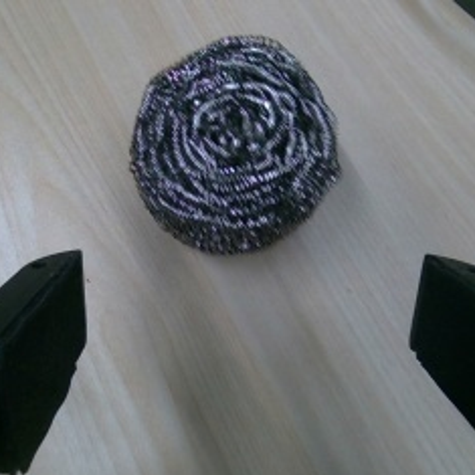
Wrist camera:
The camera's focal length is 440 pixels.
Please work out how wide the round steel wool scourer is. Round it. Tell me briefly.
Probably around 6 cm.
